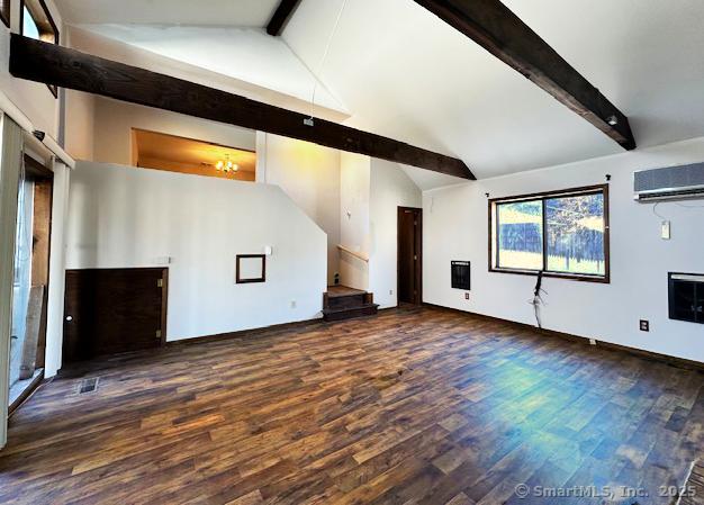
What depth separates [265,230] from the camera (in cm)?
488

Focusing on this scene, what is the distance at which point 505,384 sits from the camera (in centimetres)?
308

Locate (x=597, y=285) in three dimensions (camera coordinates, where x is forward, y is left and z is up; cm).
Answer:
(427, -361, -48)

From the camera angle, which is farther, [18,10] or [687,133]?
[687,133]

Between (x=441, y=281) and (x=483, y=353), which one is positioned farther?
(x=441, y=281)

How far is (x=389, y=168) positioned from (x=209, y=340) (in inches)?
192

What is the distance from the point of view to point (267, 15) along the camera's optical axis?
15.1 ft

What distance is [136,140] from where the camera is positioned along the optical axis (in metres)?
5.93

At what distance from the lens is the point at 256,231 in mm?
4797

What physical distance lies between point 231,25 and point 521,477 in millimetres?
6554

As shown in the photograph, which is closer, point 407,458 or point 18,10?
point 407,458

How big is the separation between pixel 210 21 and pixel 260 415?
534cm

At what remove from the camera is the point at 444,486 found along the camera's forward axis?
1.75 metres

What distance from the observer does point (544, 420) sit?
2.45 meters

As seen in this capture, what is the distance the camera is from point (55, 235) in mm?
3100

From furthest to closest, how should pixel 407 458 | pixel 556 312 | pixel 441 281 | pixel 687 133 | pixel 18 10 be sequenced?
pixel 441 281 → pixel 556 312 → pixel 687 133 → pixel 18 10 → pixel 407 458

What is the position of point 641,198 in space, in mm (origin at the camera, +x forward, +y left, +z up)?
(3832, -3821, 712)

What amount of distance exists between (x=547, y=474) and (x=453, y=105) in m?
4.34

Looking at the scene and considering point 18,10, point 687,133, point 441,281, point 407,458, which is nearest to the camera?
point 407,458

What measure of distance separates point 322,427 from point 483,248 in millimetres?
4672

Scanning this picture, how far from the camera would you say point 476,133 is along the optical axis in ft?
15.2

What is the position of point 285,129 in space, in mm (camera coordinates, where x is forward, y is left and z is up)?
(3471, 800, 1465)

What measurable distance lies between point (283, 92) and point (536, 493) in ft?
18.7
